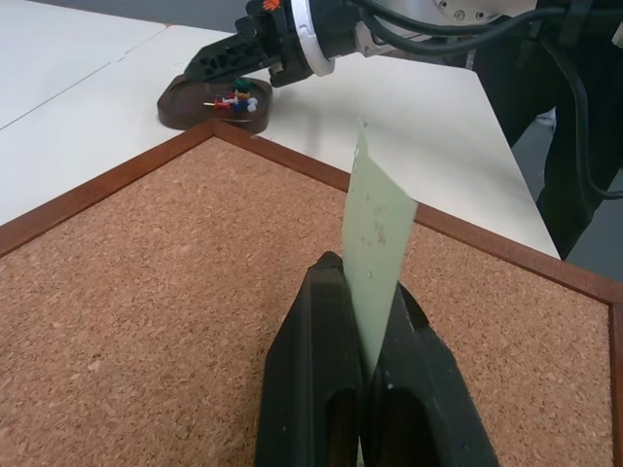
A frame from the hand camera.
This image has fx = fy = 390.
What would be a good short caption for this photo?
Gripper holding a pale green note
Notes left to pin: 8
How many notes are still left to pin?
There are 8 notes left to pin.
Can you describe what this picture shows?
A black gripper holds a piece of pale green paper above a framed cork board, while another robot arm reaches over a small dark tray of colorful push pins on a white table.
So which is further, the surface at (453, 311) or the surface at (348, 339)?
surface at (453, 311)
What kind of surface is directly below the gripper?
A cork board with a wooden frame
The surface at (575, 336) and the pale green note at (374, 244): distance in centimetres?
16.2
